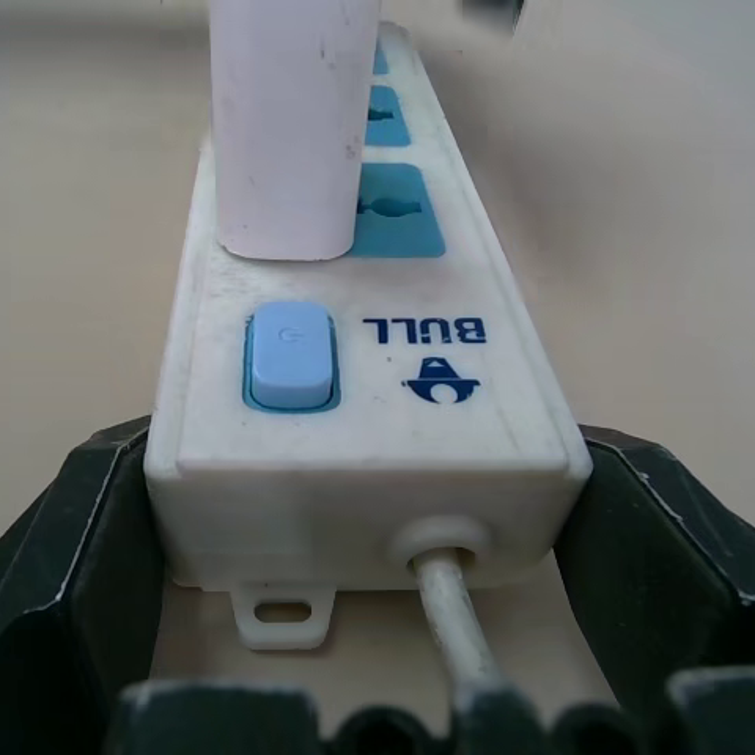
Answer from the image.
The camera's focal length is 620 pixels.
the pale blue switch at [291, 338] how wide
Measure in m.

Just about 0.010 m.

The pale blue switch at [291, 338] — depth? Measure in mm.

Looks like 82 mm.

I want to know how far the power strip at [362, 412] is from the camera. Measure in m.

0.078 m.

